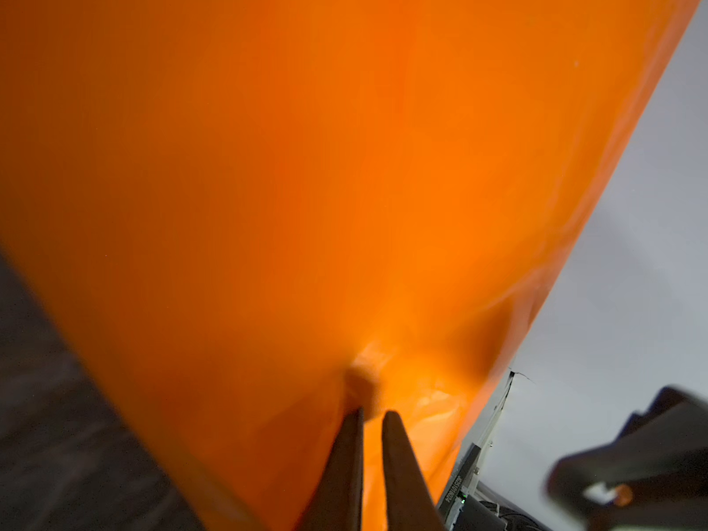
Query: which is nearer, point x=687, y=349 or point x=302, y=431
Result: Point x=302, y=431 is nearer.
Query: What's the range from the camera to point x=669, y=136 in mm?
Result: About 429 millimeters.
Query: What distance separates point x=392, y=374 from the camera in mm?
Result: I'd estimate 103 millimeters.
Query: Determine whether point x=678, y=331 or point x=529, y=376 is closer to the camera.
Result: The nearer one is point x=678, y=331.
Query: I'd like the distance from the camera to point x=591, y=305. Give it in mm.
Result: About 520 millimeters.
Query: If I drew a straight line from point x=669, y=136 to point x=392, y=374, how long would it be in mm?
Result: Best guess: 608 millimeters.
